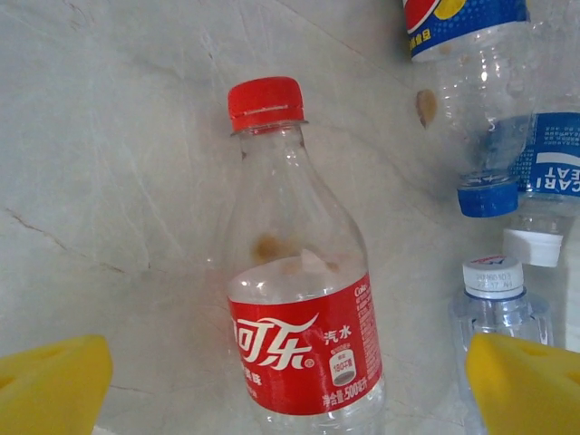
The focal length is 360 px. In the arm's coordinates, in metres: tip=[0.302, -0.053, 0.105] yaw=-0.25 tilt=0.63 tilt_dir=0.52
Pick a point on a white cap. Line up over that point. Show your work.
White cap: at (494, 276)
Going straight down, the gripper lands at: (203, 289)
Offset right in the image ≈ 0.158 m
Offset up in the image ≈ -0.003 m
Image right, in the arm's axes = (cos(yaw), sin(yaw)) = (cos(-0.25), sin(-0.25)) = (0.969, -0.247)
Image up, in the arm's axes = (-sin(yaw), cos(yaw)) = (0.247, 0.969)
Move = offset right × image right + offset up × image up = 0.158 × (0.969, -0.247) + (-0.003) × (0.247, 0.969) = (0.152, -0.042) m
Goal = tip + move = (0.302, -0.053) + (0.152, -0.042) = (0.454, -0.095) m
Length of the move = √(0.152² + (-0.042)²) = 0.158 m
Already lined up (within 0.02 m)? 0.158 ≥ 0.02, so no
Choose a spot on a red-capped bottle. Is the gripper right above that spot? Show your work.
Red-capped bottle: at (323, 366)
Going straight down, the gripper lands at: (203, 289)
Offset right in the image ≈ 0.029 m
Offset up in the image ≈ -0.020 m
Image right, in the arm's axes = (cos(yaw), sin(yaw)) = (cos(-0.25), sin(-0.25)) = (0.969, -0.247)
Image up, in the arm's axes = (-sin(yaw), cos(yaw)) = (0.247, 0.969)
Move = offset right × image right + offset up × image up = 0.029 × (0.969, -0.247) + (-0.020) × (0.247, 0.969) = (0.023, -0.027) m
Goal = tip + move = (0.302, -0.053) + (0.023, -0.027) = (0.325, -0.080) m
Length of the move = √(0.023² + (-0.027)²) = 0.035 m
Lined up (within 0.02 m)? 0.035 ≥ 0.02, so no
